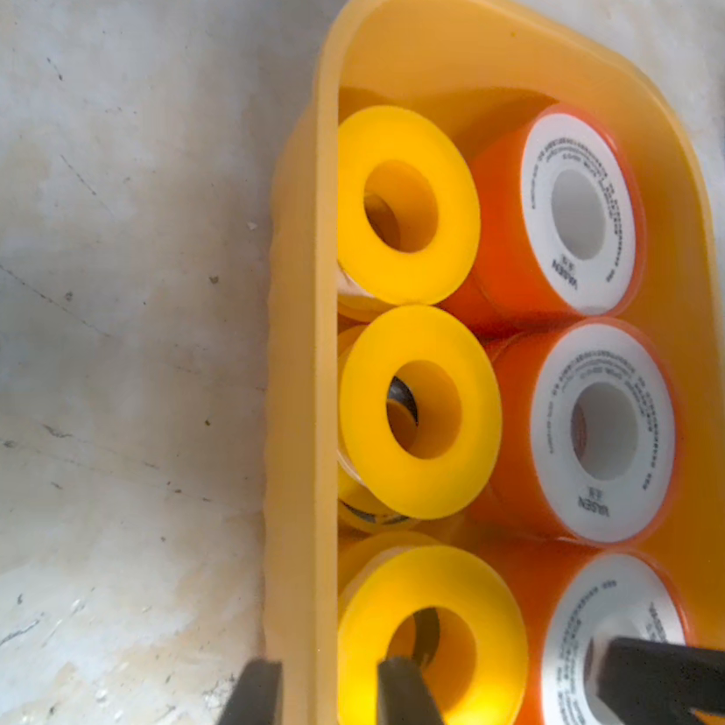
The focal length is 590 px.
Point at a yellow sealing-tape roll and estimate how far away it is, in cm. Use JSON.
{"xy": [409, 218], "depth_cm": 18.8}
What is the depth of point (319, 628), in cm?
12.2
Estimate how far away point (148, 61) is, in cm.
19.6
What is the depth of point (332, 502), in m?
0.126
